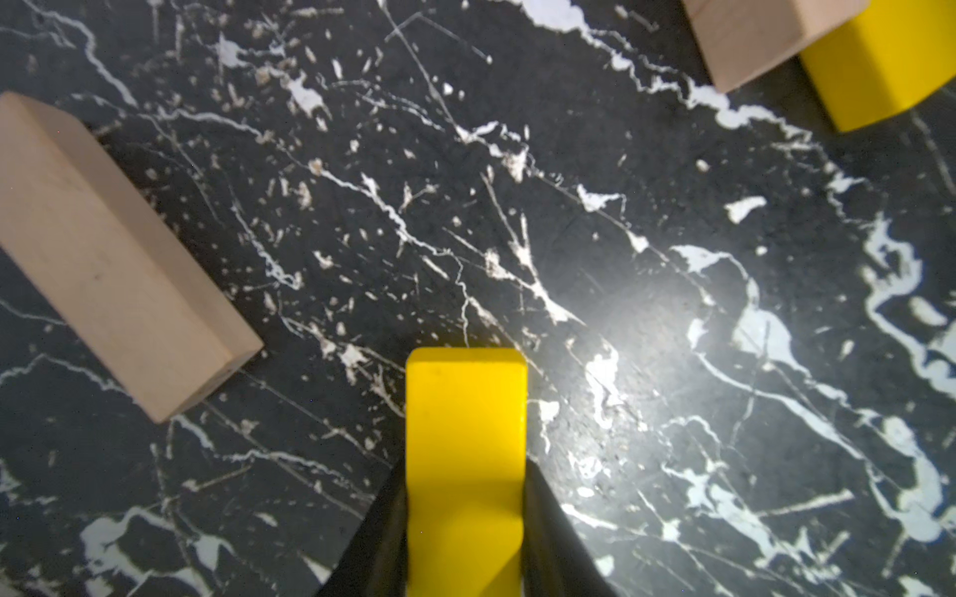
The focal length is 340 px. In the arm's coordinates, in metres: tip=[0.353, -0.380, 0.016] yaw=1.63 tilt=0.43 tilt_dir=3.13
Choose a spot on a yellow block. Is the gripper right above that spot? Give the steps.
Yellow block: pixel (466, 439)
Going straight down, the gripper lands at: (468, 479)
Gap right in the picture ≈ -0.001 m
Gap up in the picture ≈ 0.018 m
Picture right, in the arm's axes = (cos(yaw), sin(yaw)) = (cos(1.63), sin(1.63)) = (-0.059, 0.998)
Picture up, in the arm's axes = (-sin(yaw), cos(yaw)) = (-0.998, -0.059)
Move = gap right * picture right + gap up * picture up = -0.001 * (-0.059, 0.998) + 0.018 * (-0.998, -0.059) = (-0.018, -0.002) m
Target = tip + move = (0.353, -0.380) + (-0.018, -0.002) = (0.335, -0.382) m
Distance to move = sqrt((-0.018)^2 + (-0.002)^2) = 0.018 m
Lined up (within 0.02 m)? 0.018 < 0.02, so yes
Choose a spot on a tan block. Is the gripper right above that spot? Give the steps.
Tan block: pixel (114, 257)
Going straight down, the gripper lands at: (468, 479)
Gap right in the picture ≈ -0.081 m
Gap up in the picture ≈ 0.058 m
Picture right, in the arm's axes = (cos(yaw), sin(yaw)) = (cos(1.63), sin(1.63)) = (-0.059, 0.998)
Picture up, in the arm's axes = (-sin(yaw), cos(yaw)) = (-0.998, -0.059)
Move = gap right * picture right + gap up * picture up = -0.081 * (-0.059, 0.998) + 0.058 * (-0.998, -0.059) = (-0.053, -0.084) m
Target = tip + move = (0.353, -0.380) + (-0.053, -0.084) = (0.300, -0.464) m
Distance to move = sqrt((-0.053)^2 + (-0.084)^2) = 0.099 m
Lined up (within 0.02 m)? 0.099 >= 0.02, so no
